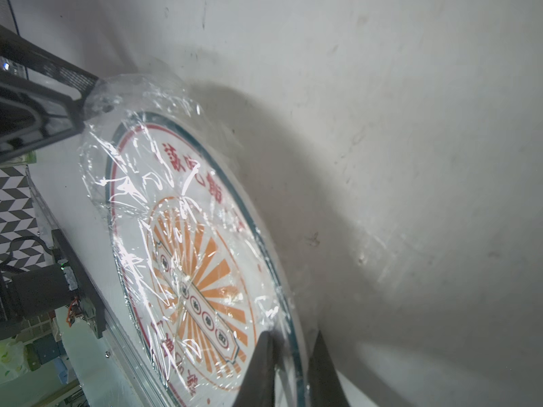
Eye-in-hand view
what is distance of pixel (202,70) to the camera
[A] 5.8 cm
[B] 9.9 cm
B
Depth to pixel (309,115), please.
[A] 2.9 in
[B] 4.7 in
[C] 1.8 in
A
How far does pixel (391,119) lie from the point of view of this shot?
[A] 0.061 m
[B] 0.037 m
A
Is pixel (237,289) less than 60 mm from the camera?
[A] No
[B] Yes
A
